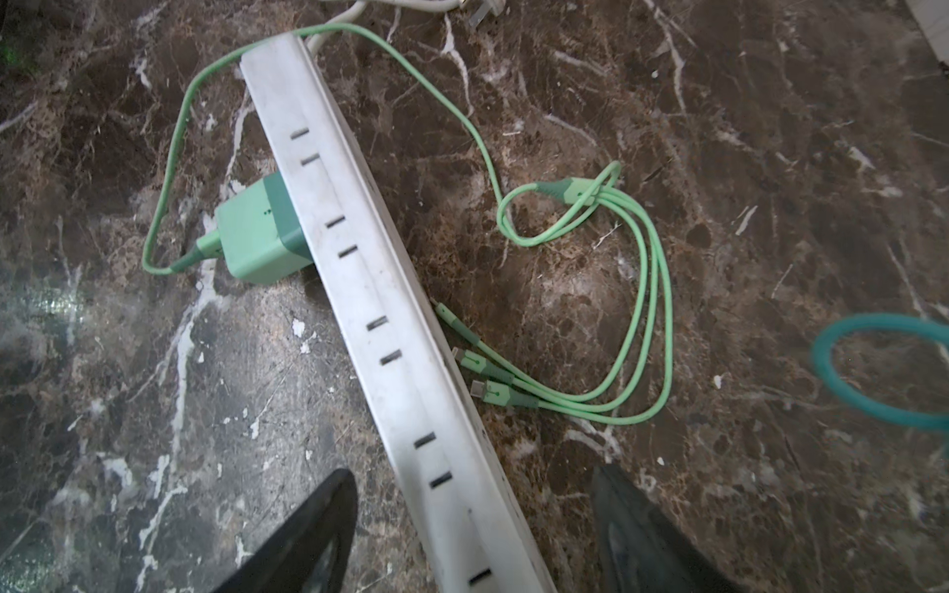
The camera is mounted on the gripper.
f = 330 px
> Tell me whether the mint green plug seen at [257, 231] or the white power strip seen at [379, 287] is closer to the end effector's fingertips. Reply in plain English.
The white power strip, it's closer.
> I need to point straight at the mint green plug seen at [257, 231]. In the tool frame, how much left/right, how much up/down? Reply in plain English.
It's 4.1 inches to the left and 1.7 inches up in the gripper's frame.
